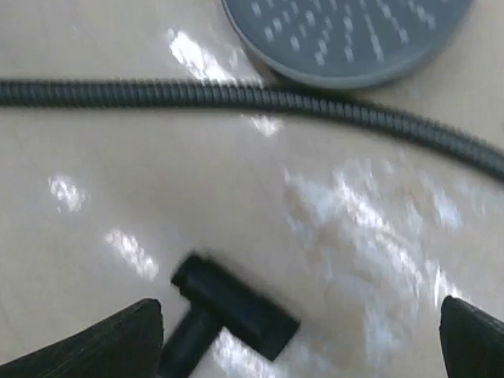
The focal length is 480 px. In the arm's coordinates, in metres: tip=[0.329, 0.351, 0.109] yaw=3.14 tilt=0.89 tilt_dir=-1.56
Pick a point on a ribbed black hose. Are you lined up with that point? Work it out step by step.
Ribbed black hose: at (424, 133)
Spot straight below the gripper: (304, 288)
Gap right in the picture ≈ 0.059 m
Gap up in the picture ≈ 0.075 m
Picture right, in the arm's axes = (cos(yaw), sin(yaw)) = (cos(3.14), sin(3.14)) = (-1.000, 0.002)
Picture up, in the arm's axes = (-sin(yaw), cos(yaw)) = (-0.002, -1.000)
Move = gap right · picture right + gap up · picture up = 0.059 · (-1.000, 0.002) + 0.075 · (-0.002, -1.000) = (-0.059, -0.075) m
New position = tip + move = (0.329, 0.351) + (-0.059, -0.075) = (0.270, 0.276) m
Distance to move = √((-0.059)² + (-0.075)²) = 0.095 m
Lined up (within 0.02 m)? 0.095 ≥ 0.02, so no
